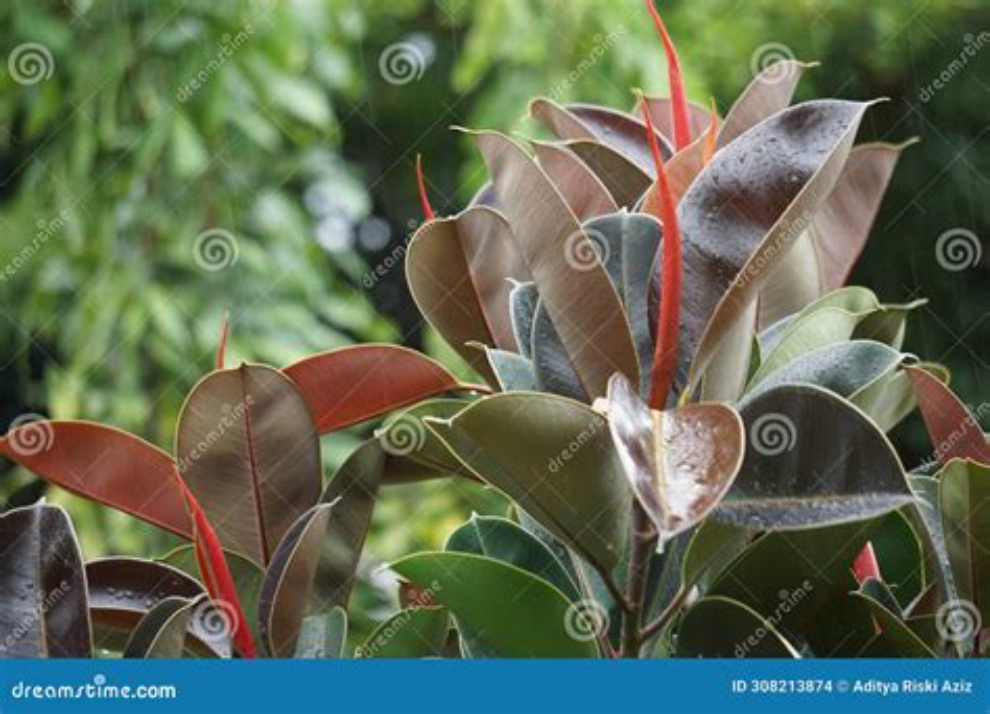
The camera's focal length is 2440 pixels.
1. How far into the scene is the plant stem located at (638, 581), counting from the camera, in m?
Looks like 1.350 meters.
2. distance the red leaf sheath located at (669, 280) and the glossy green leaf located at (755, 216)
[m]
0.079 meters or so.
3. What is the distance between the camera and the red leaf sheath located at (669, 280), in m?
Estimated at 1.318 meters.
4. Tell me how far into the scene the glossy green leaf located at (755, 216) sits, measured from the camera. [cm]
The glossy green leaf located at (755, 216) sits about 136.5 centimeters away.
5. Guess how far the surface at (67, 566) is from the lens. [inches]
It's roughly 54.1 inches from the lens.
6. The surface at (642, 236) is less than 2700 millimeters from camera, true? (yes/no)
Yes
